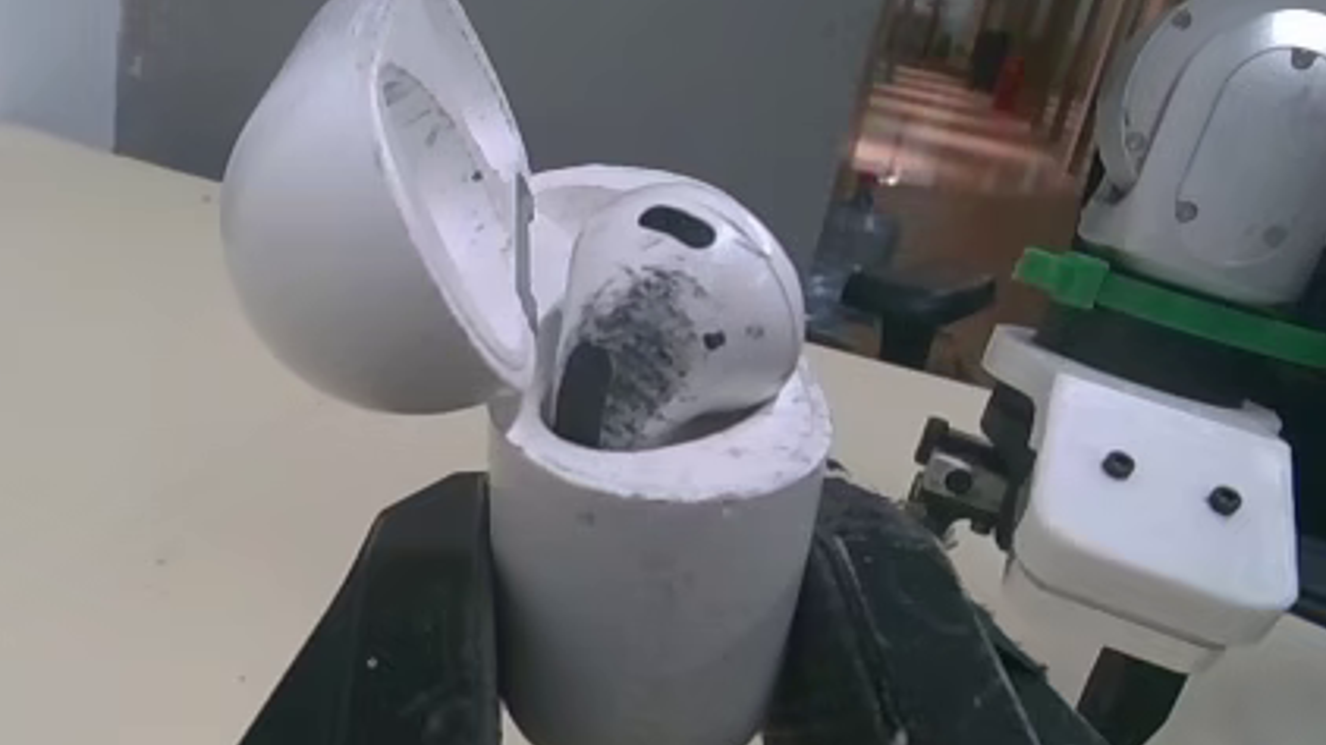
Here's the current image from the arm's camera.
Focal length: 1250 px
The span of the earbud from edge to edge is 0.014 metres.
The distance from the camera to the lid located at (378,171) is 0.063 metres.
